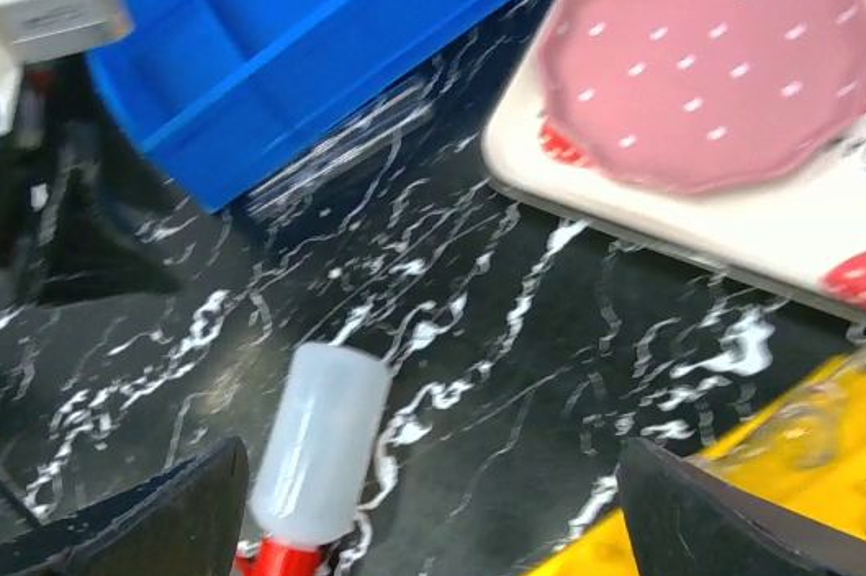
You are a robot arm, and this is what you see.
Query: Where's the bottle relative to the claw, left or right? Tell me briefly.
Result: Hmm, left.
Query: Would you say the blue bin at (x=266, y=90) is left or right of the gripper? Tell me briefly.
Result: Hmm, left.
Query: I need the approach-axis distance from the fingertips to the bottle. (Unit: centimeters) Tell me briefly.
Result: Close to 9.0 cm.
Query: Along the approach axis, how far is the blue bin ahead of the jaws, in centimeters? Tell me briefly.
Result: 32.2 cm or so.
